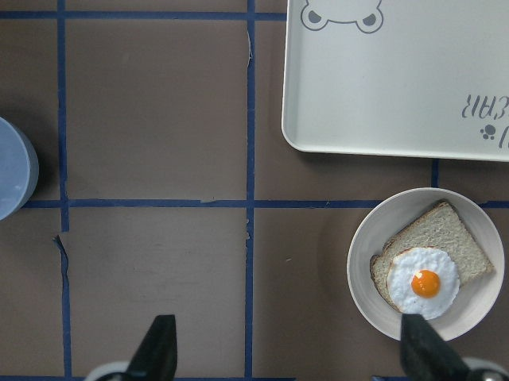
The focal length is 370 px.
Q: How far does the arm still need to advance before the fingertips are even with the bread (centimeters)? Tell me briefly.
A: The bread lies ahead of the gripper tips, along the gripper axis, by 30.2 cm.
Q: left or right of the gripper, the bread? Tell me briefly.
A: To center on the bread, the arm must translate right.
